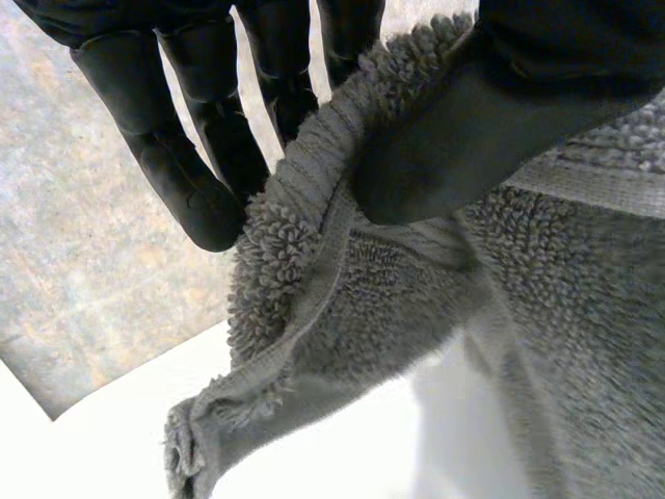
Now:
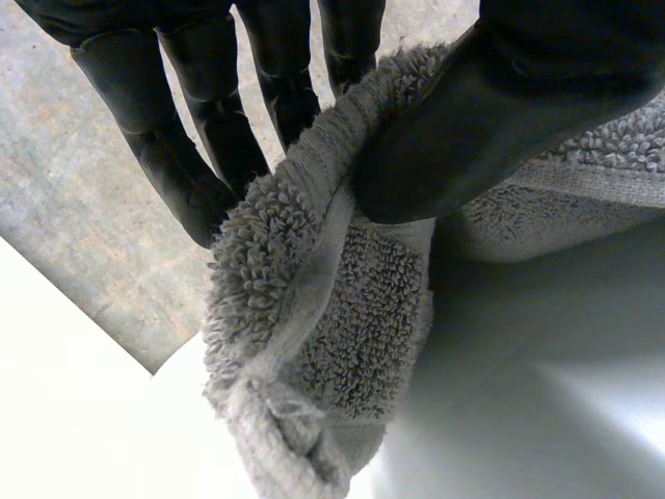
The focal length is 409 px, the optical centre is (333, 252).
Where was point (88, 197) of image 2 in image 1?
[22, 217]
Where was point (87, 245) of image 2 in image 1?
[8, 268]
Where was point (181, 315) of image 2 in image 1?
[100, 359]
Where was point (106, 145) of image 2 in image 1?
[55, 167]
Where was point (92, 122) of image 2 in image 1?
[45, 140]
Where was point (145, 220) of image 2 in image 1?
[82, 253]
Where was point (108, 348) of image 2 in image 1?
[4, 387]
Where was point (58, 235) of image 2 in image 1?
out of view
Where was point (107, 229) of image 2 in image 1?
[36, 255]
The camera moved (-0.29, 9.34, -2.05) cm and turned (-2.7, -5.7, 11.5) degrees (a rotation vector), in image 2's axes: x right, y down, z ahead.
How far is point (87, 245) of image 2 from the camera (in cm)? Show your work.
Match in image 1: (8, 268)
Lens distortion: small
Without the rotation = (8, 268) rotated by (2.7, 5.7, -11.5) degrees = (78, 304)
Disparity in y = 304 - 245 = 59 px
Pixels from centre = 304 - 252 = 52 px
Depth = (focal length · move down - pixels from centre · move ahead) / disparity = (409 · 9.34 - 52 · (-2.05)) / 59 = (3820.06 - (-106.6)) / 59 = 3926.66 / 59 = 66.6 cm
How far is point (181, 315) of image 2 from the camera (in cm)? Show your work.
Match in image 1: (100, 359)
Lens distortion: small
Without the rotation = (100, 359) rotated by (2.7, 5.7, -11.5) degrees = (176, 372)
Disparity in y = 372 - 315 = 57 px
Pixels from centre = 372 - 252 = 120 px
Depth = (focal length · move down - pixels from centre · move ahead) / disparity = (409 · 9.34 - 120 · (-2.05)) / 57 = (3820.06 - (-246)) / 57 = 4066.06 / 57 = 71.3 cm
